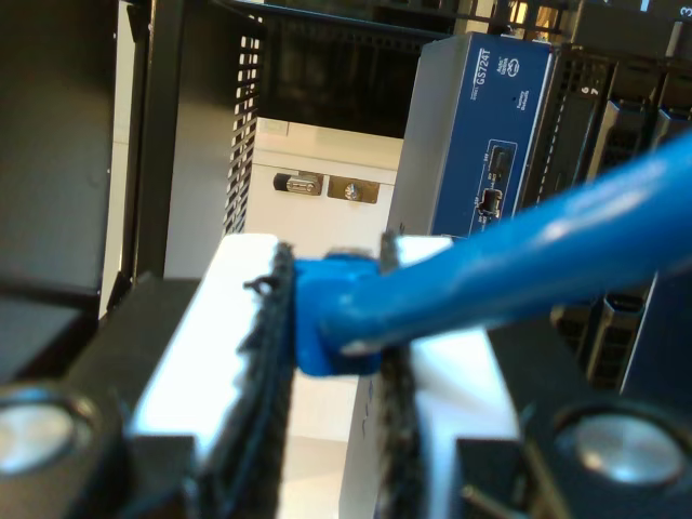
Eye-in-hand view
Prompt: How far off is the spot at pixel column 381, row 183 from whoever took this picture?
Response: I'd say 311.0 cm.

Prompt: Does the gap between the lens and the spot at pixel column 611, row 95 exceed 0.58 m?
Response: No.

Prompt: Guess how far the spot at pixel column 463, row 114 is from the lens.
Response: Estimated at 36.1 cm.

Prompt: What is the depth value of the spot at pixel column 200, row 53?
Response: Somewhere near 41.8 cm.

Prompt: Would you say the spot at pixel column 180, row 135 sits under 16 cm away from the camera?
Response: No.

